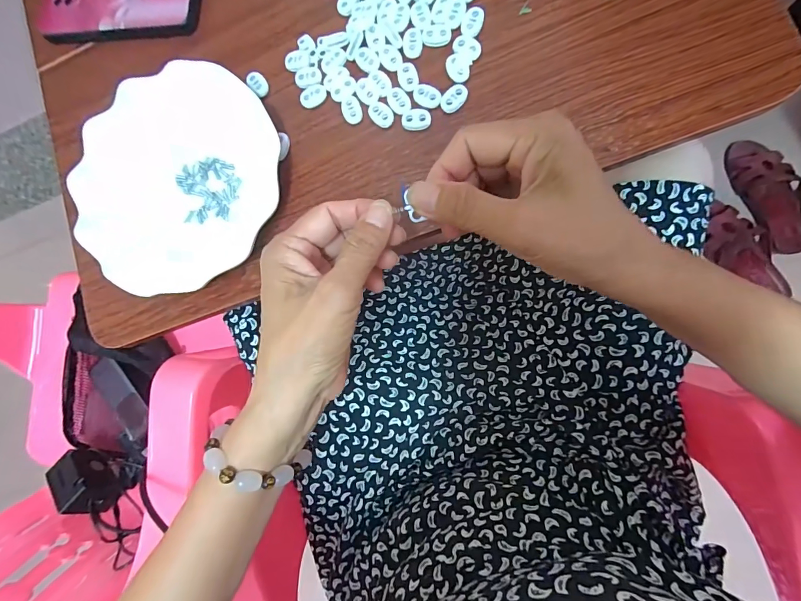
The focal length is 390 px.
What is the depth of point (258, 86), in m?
0.33
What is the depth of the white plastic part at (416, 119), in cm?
30.3
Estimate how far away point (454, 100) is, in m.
0.30
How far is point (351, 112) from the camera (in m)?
0.31
